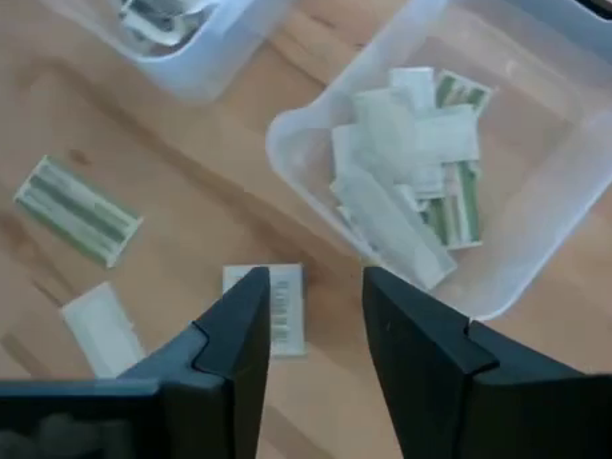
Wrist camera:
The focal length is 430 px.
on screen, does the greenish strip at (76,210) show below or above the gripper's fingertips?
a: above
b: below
a

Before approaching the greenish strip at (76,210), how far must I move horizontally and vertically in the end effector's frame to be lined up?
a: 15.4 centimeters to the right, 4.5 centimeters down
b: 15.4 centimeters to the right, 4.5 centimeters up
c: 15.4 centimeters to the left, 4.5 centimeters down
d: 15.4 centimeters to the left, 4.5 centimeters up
c

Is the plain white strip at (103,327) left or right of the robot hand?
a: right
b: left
b

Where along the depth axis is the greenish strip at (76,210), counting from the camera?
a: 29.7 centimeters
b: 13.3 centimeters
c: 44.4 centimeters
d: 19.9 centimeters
a

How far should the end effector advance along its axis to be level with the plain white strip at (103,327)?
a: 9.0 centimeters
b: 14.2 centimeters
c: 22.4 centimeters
b

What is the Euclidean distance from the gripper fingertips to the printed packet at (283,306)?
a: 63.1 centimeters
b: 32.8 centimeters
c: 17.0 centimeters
c

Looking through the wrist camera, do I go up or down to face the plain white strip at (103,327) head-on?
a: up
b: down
b

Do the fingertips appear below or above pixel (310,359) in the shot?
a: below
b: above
b

